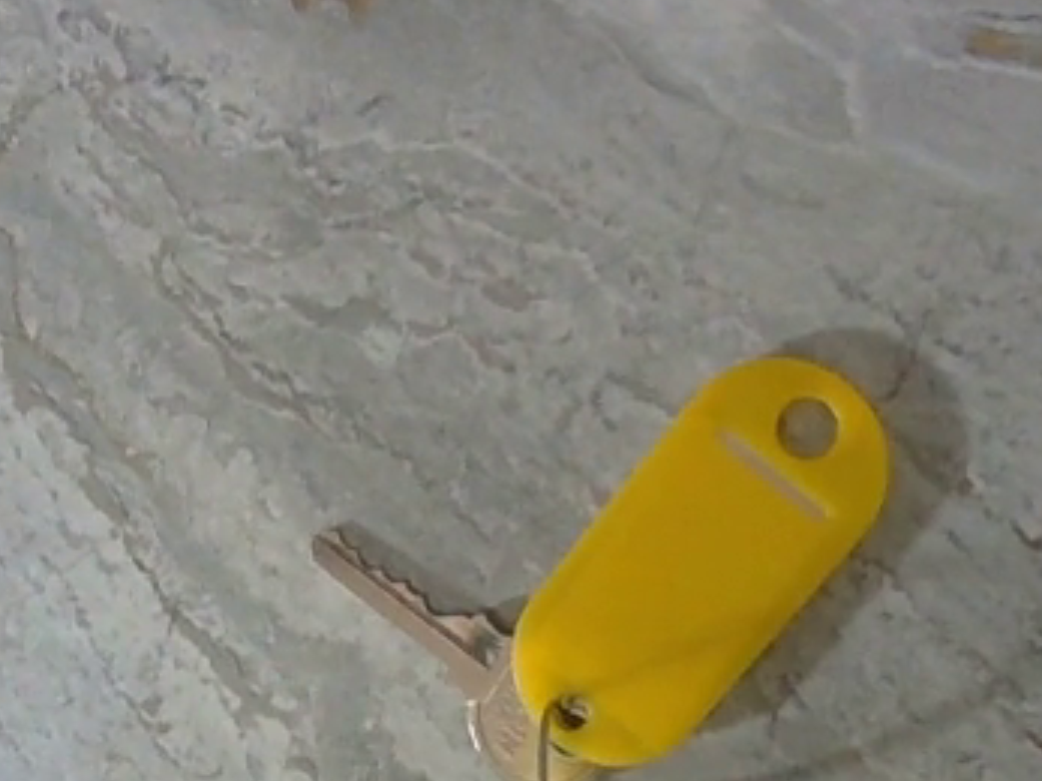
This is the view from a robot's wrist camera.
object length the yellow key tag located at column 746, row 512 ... 4.7 centimetres
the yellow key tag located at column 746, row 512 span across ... 2.1 centimetres
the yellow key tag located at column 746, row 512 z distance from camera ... 11.7 centimetres
